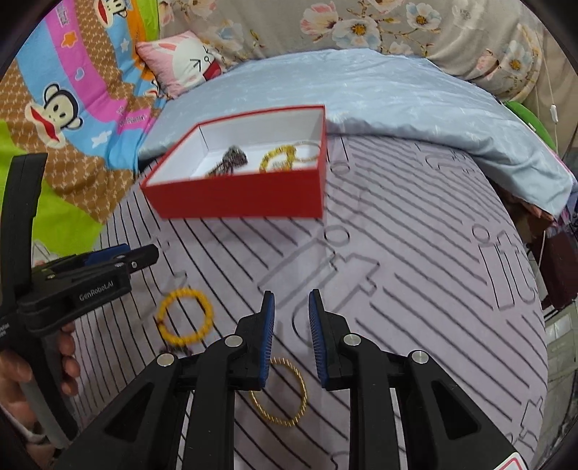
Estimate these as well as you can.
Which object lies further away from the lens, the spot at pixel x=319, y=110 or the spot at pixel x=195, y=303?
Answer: The spot at pixel x=319, y=110.
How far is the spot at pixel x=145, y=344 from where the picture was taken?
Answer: Around 0.181m.
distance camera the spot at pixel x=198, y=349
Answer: Around 0.174m.
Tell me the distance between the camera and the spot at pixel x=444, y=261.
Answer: Around 0.183m.
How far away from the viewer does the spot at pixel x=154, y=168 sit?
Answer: Around 0.261m.
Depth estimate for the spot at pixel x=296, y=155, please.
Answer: Around 0.324m.
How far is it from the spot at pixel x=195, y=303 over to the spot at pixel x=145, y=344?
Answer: Around 0.077m.
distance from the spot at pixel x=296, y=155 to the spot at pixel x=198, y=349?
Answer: Around 0.288m.
